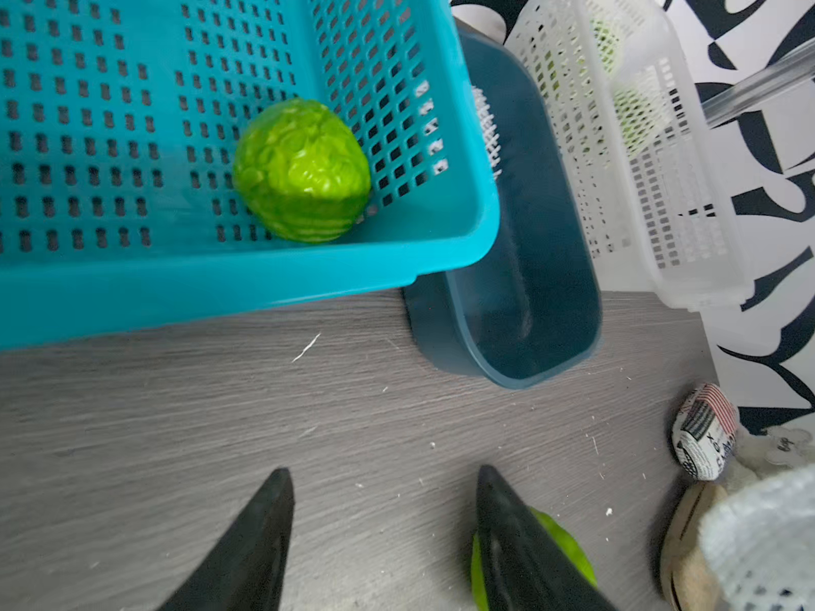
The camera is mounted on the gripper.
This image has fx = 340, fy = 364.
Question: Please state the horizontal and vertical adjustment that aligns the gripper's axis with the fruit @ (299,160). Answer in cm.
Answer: Left 3.6cm; up 6.8cm.

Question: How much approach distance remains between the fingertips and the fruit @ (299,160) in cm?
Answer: ~10.6cm.

